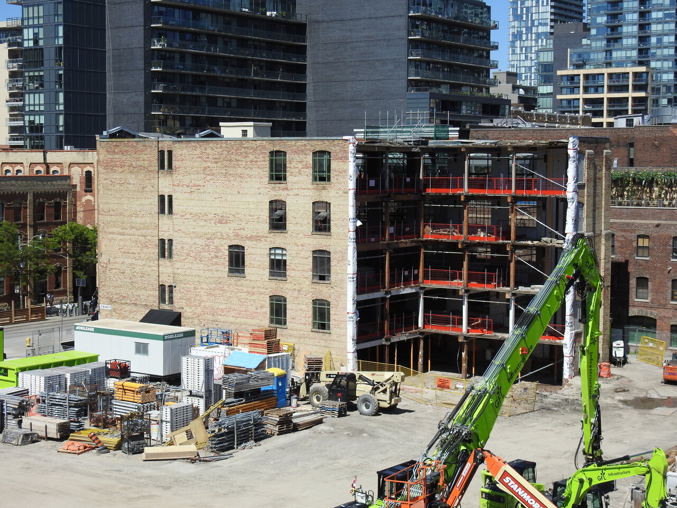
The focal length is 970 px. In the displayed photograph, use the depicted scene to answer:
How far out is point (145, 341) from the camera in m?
55.8

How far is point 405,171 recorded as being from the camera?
203 feet

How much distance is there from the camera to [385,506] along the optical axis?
2811 cm

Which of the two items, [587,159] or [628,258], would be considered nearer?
[587,159]

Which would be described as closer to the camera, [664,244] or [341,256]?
[341,256]

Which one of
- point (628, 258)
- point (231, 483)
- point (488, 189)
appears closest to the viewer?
point (231, 483)

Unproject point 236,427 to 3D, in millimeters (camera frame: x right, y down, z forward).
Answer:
(-4681, 7947, 44312)

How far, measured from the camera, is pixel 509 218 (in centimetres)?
6012

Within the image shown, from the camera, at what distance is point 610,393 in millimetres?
55594

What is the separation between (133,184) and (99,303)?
30.5ft

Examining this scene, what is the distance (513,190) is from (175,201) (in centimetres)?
2202

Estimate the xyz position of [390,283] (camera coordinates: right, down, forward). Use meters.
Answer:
(3.21, 1.81, 59.69)

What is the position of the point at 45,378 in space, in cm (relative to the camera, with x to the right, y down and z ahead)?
(-1479, 627, 4894)

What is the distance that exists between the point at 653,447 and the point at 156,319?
32990mm

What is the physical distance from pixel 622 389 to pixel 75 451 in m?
31.2

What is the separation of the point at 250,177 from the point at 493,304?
17.8 m

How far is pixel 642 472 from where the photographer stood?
29.7 m

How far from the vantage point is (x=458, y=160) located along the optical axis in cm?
6297

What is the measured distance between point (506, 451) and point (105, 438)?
719 inches

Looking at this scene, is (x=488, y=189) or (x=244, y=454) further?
(x=488, y=189)

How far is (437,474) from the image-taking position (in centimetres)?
2822

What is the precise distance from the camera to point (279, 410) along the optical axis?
47.6 meters

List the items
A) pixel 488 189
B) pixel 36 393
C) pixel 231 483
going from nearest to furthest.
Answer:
pixel 231 483 < pixel 36 393 < pixel 488 189
